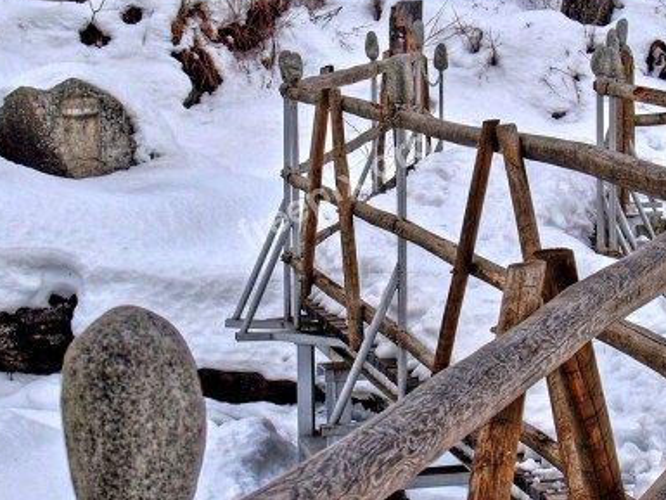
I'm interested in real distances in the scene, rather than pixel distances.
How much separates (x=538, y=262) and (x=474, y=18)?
945 cm

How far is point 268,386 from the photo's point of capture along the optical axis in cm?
656

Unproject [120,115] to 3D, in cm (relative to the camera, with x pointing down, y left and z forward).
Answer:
(-97, 152, 816)

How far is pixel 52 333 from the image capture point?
22.2 feet

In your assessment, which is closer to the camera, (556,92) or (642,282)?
(642,282)

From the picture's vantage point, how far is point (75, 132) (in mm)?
7930

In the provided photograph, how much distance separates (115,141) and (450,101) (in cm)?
321

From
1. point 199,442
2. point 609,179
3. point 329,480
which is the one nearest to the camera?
point 199,442

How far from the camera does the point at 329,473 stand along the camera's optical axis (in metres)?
1.17

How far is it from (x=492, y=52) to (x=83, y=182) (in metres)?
4.33

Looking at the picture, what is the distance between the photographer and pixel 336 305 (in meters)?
5.52

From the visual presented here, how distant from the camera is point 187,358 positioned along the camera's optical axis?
0.93 m

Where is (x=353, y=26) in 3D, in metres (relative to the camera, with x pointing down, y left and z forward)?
(-2.11, -0.20, 10.68)

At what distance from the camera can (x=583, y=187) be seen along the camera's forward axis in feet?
25.4

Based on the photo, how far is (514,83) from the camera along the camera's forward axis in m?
10.3

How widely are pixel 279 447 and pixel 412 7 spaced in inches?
194

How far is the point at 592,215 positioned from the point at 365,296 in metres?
2.55

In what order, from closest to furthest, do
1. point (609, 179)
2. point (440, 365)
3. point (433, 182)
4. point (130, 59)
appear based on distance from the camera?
1. point (609, 179)
2. point (440, 365)
3. point (433, 182)
4. point (130, 59)

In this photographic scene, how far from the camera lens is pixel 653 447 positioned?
404cm

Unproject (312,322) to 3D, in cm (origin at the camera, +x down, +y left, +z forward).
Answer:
(34, 10, 536)

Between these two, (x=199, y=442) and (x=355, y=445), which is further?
(x=355, y=445)

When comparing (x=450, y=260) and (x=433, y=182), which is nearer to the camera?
(x=450, y=260)

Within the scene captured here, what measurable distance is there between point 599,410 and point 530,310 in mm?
273
